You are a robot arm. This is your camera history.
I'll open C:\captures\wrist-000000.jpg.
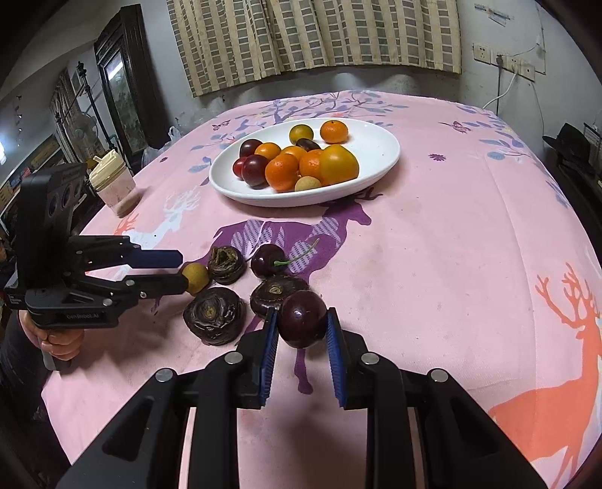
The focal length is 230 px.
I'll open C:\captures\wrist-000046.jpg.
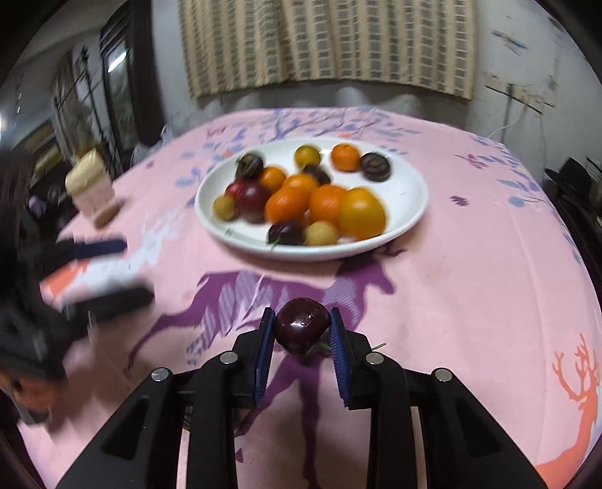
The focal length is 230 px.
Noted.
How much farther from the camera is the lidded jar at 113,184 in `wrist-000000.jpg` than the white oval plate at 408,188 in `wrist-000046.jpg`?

6.2 cm.

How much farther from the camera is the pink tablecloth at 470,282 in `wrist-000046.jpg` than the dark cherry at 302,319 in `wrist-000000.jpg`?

5.4 cm.

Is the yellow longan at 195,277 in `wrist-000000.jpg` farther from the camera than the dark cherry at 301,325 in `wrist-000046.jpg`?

Yes.

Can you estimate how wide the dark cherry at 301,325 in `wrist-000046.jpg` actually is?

Approximately 2.5 cm.

